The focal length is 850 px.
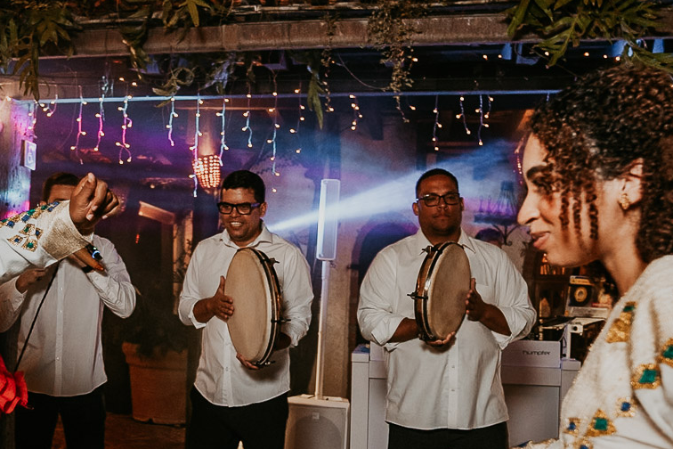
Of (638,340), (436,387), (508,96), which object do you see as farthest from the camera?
(508,96)

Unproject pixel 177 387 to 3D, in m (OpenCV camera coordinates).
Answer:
(-1.82, 1.84, 9.39)

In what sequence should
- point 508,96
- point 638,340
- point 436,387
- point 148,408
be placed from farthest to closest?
point 148,408 > point 508,96 > point 436,387 > point 638,340

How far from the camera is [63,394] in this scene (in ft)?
13.7

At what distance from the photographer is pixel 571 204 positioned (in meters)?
1.69

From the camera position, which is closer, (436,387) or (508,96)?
(436,387)

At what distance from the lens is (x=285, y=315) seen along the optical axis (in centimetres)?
440

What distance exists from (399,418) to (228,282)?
1.13 meters

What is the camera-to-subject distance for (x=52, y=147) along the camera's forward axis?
987 cm

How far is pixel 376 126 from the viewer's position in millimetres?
8804

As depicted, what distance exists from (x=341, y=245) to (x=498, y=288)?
10.9 feet

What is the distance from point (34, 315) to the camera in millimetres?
4347

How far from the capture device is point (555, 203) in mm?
1708

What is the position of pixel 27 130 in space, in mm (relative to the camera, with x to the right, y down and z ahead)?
(-3088, -941, 8096)

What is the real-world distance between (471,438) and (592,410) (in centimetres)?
292

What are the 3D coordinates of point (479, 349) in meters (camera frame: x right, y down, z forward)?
(0.70, 0.64, 4.45)

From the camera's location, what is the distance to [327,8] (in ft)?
15.9

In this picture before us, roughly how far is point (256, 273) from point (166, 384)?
5459 millimetres

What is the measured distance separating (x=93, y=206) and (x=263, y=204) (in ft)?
8.38

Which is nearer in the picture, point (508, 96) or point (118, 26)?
point (118, 26)

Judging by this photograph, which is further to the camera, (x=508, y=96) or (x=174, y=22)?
(x=508, y=96)

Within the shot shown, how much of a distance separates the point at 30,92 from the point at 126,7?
782 mm

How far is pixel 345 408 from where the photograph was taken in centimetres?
633
